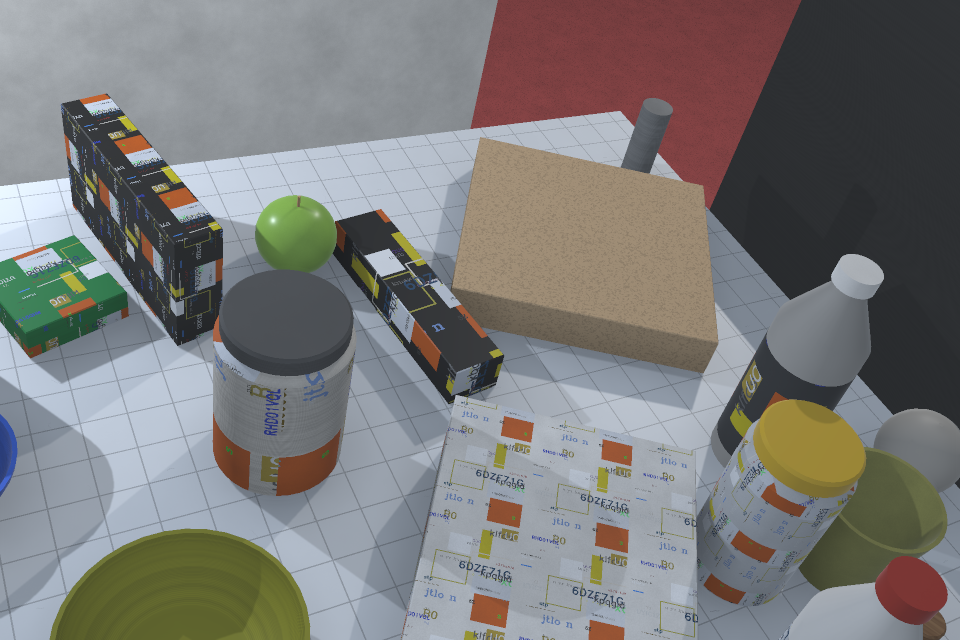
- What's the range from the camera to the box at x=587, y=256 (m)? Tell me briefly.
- Roughly 0.869m from the viewpoint.
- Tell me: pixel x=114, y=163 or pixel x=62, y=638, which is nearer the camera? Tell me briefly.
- Pixel x=62, y=638 is the nearer one.
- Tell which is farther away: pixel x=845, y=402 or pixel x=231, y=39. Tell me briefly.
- It would be pixel x=231, y=39.
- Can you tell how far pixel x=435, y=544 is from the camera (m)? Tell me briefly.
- It's roughly 0.609m from the lens.
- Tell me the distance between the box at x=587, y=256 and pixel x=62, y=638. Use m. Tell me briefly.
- Best guess: 0.504m.
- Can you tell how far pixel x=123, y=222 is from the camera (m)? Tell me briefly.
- 0.760m.
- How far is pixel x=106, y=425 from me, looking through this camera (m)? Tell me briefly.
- Maybe 0.701m.
